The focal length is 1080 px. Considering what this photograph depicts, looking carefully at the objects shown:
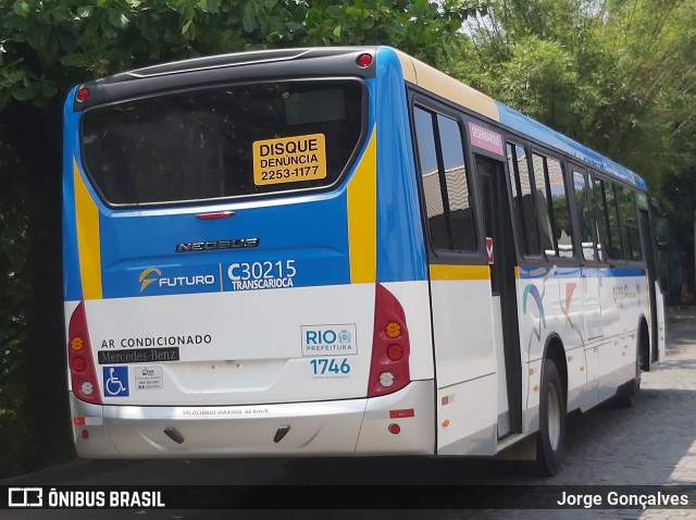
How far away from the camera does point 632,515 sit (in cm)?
771

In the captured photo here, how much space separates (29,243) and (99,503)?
266cm

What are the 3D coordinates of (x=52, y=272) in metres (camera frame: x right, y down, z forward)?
(-2.76, 0.12, 10.11)

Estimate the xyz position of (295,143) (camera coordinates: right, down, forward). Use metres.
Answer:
(-0.32, -0.72, 6.62)

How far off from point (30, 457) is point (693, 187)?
94.2 ft

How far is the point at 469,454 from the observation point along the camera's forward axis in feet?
23.0

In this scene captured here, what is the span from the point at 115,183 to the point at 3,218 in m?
3.13

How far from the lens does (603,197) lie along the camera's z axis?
1236 cm

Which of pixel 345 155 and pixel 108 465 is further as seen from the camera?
pixel 108 465

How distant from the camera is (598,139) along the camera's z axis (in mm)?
21766

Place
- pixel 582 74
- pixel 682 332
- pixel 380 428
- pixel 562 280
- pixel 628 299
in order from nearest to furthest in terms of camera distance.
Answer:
pixel 380 428
pixel 562 280
pixel 628 299
pixel 582 74
pixel 682 332

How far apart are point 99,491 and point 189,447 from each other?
284 centimetres

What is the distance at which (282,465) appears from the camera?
9.96 meters

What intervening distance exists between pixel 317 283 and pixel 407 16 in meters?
4.18

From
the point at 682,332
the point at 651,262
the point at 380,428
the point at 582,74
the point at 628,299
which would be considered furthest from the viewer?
the point at 682,332

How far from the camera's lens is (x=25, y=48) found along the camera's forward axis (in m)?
8.57

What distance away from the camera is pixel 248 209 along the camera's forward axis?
6633 mm

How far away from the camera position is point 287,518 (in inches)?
310

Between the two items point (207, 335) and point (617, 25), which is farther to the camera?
point (617, 25)

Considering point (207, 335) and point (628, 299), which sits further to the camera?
point (628, 299)

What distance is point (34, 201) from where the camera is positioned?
383 inches

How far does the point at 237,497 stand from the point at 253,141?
11.2 feet

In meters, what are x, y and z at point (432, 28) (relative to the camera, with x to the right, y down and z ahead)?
(0.77, -2.12, 9.93)
